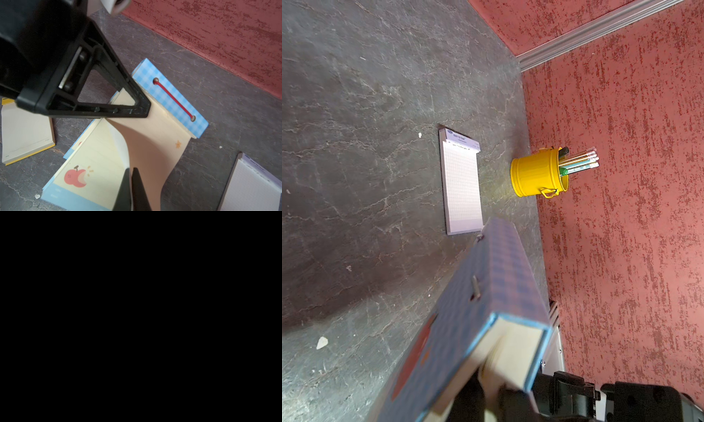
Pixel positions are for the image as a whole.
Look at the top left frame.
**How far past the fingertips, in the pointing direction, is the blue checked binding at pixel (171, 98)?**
Projected onto the approach axis, the distance from the fingertips to the blue checked binding at pixel (171, 98) comes to 4.2 centimeters.

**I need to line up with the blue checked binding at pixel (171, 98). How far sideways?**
Measured sideways from the fingers, the position of the blue checked binding at pixel (171, 98) is 3.7 centimeters right.

